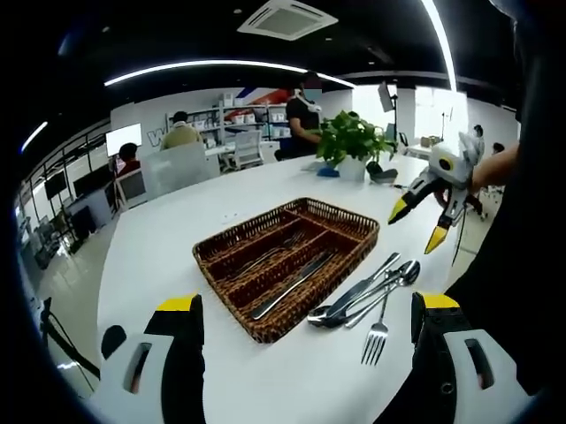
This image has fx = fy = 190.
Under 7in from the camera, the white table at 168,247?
No
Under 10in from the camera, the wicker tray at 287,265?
No
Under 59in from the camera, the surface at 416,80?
No
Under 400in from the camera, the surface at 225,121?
Yes
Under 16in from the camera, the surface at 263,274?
Yes
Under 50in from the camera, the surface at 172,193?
Yes
